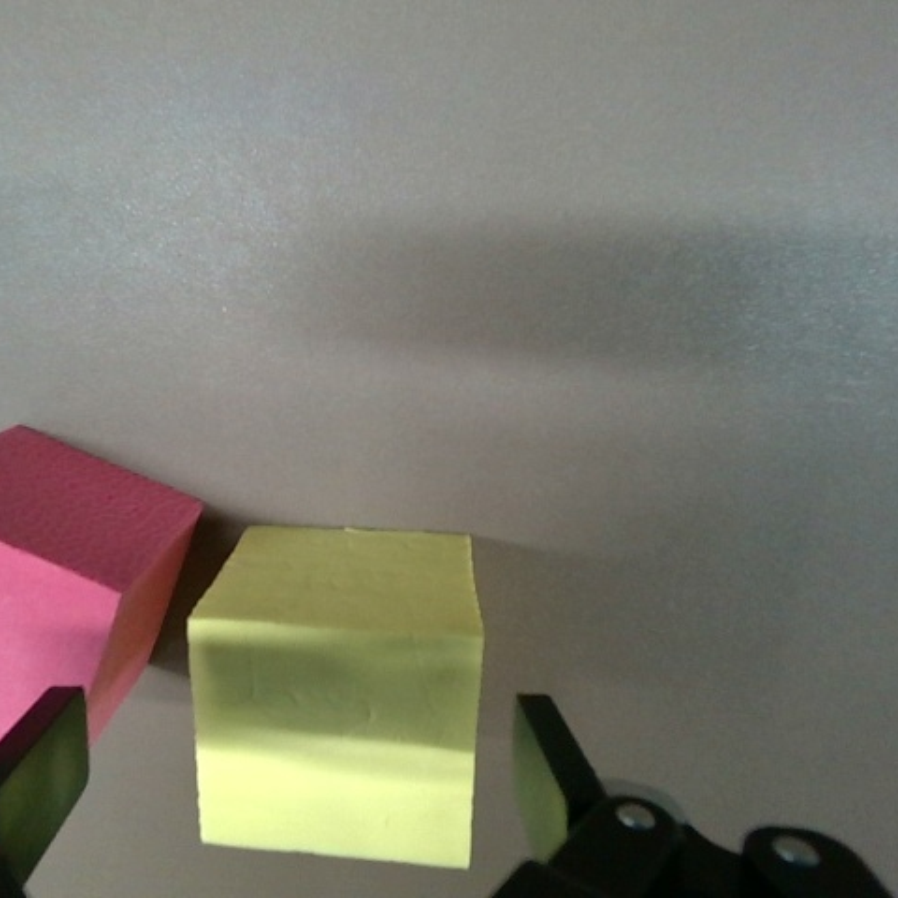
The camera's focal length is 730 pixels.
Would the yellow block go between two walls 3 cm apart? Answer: nope
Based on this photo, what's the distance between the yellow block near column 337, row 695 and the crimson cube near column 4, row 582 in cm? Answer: approx. 7.7 cm
